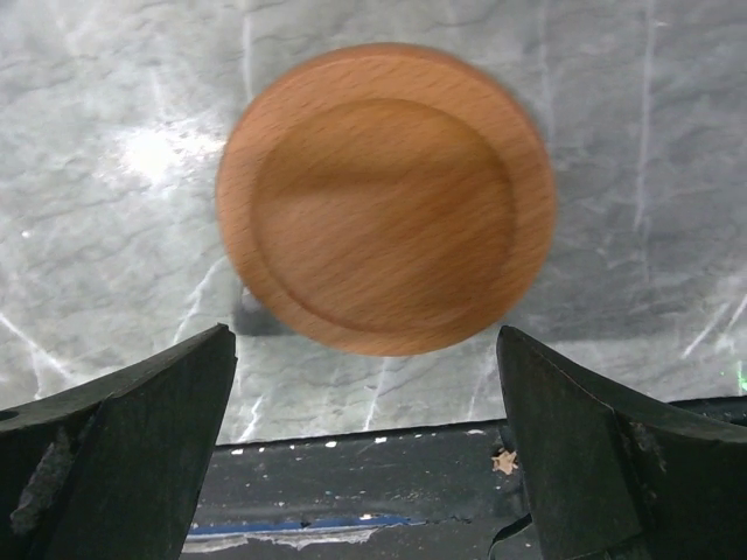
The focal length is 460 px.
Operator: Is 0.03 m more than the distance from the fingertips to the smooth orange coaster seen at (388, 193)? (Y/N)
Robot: N
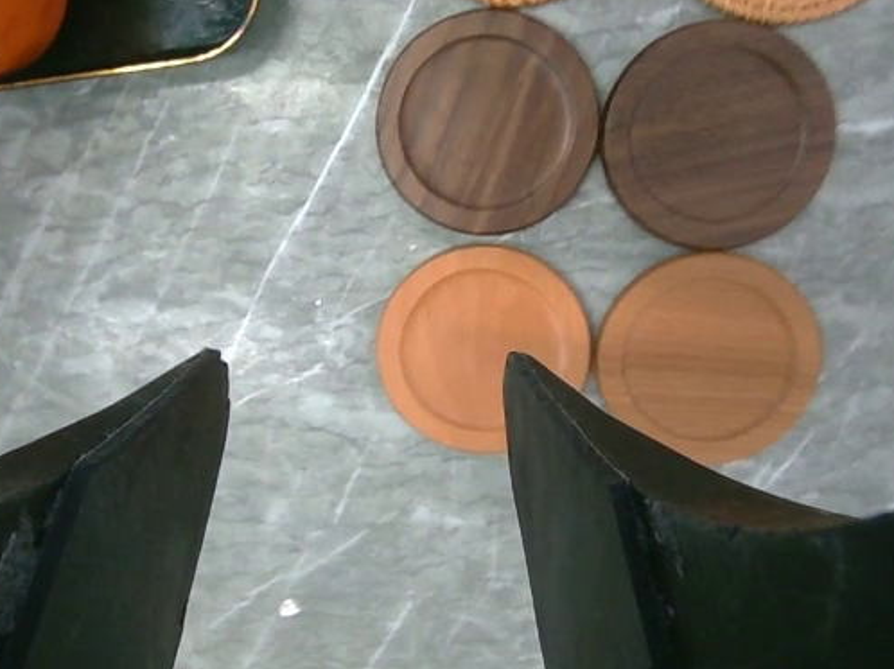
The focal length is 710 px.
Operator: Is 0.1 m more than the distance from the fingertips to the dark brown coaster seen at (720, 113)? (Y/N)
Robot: N
